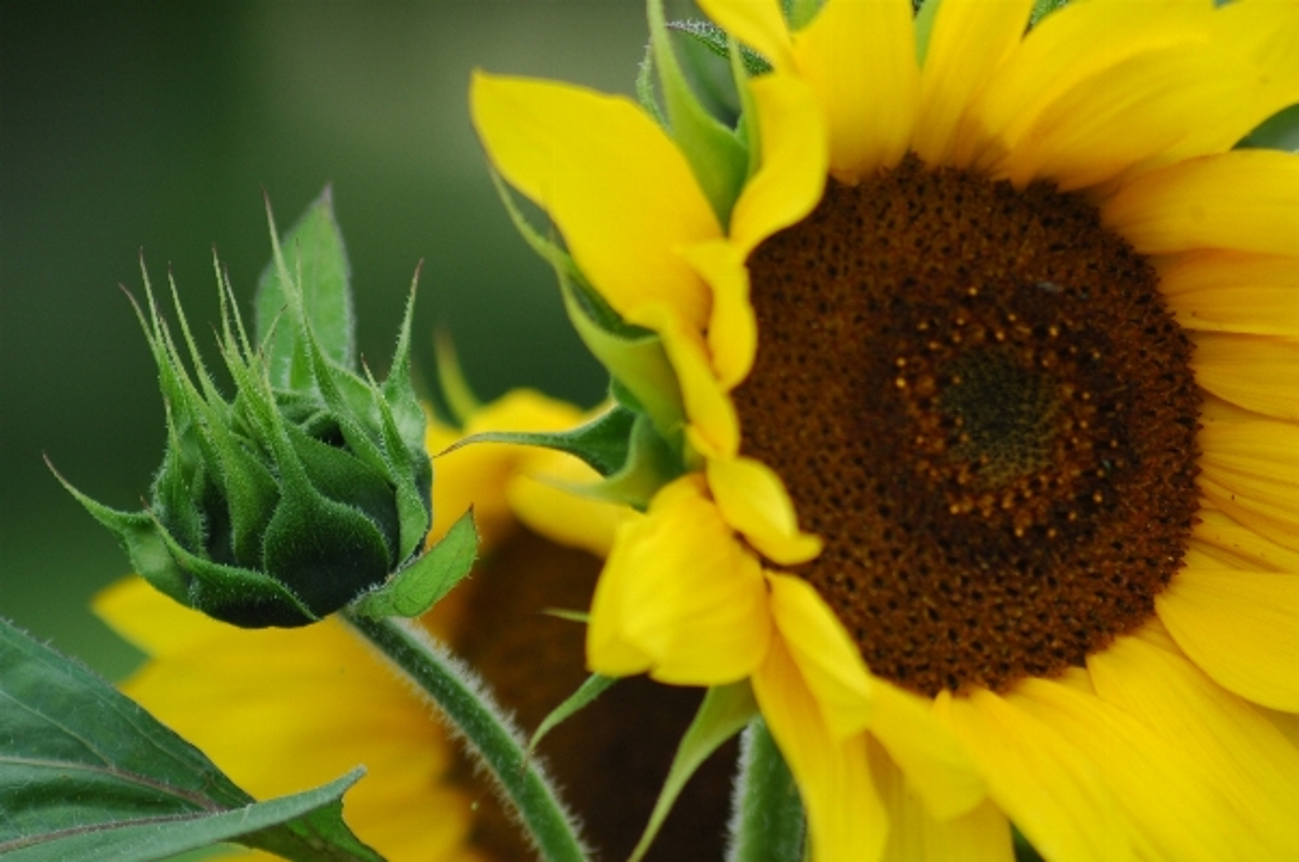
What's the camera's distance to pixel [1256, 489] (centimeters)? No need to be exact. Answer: 56 centimeters
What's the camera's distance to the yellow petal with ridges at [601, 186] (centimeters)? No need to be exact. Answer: 49 centimeters
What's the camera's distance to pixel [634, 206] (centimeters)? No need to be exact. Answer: 49 centimeters
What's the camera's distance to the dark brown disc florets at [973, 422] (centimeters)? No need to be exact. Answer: 55 centimeters
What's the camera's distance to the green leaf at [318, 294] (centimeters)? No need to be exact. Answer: 57 centimeters
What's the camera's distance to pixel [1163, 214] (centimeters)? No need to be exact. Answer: 54 centimeters
